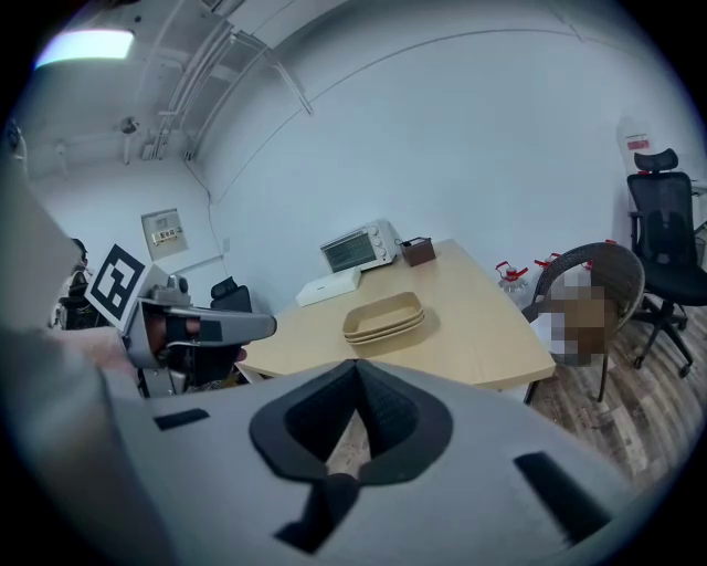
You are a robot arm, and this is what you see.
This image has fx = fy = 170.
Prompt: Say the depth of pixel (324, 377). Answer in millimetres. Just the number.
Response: 87

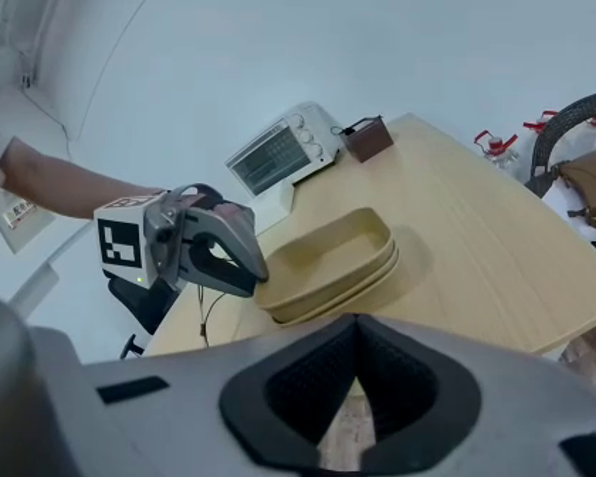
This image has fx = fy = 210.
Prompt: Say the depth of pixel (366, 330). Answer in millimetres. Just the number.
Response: 94

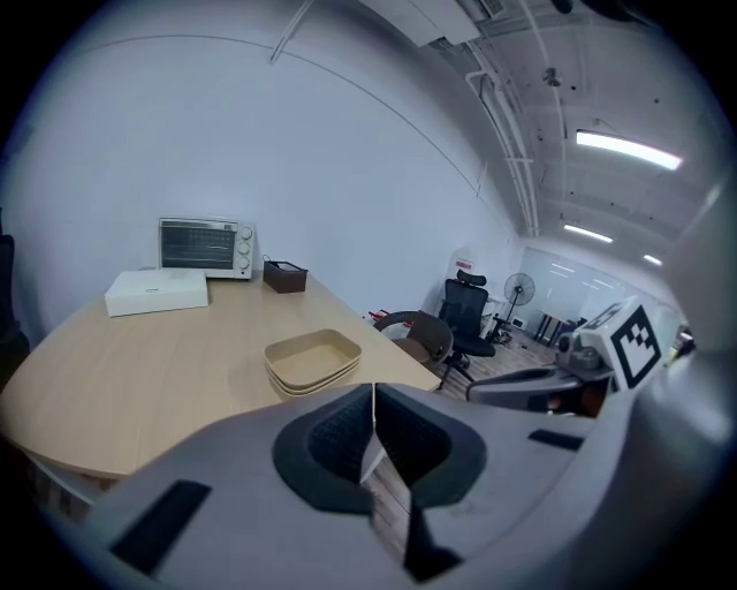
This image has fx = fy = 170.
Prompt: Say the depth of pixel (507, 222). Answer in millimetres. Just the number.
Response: 2862

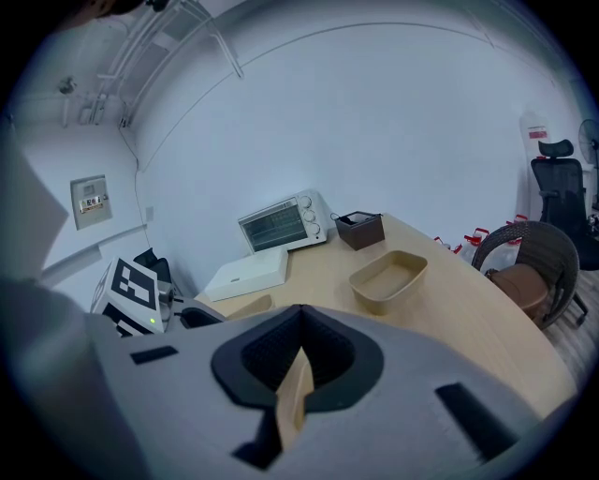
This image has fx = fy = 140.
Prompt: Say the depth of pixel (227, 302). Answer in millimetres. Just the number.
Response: 450

